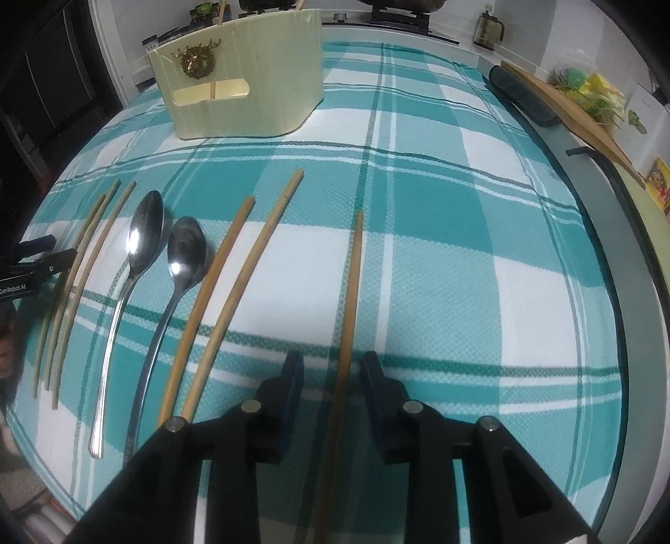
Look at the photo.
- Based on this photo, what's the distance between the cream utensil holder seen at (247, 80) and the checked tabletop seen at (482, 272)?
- Approximately 9.2 inches.
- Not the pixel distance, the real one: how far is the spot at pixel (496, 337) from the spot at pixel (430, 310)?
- The distance is about 1.8 inches.
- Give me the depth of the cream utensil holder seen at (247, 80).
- Estimated at 6.1 inches.
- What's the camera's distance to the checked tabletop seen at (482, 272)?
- 5.8 inches.
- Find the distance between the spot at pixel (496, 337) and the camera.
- 5.0 inches from the camera.
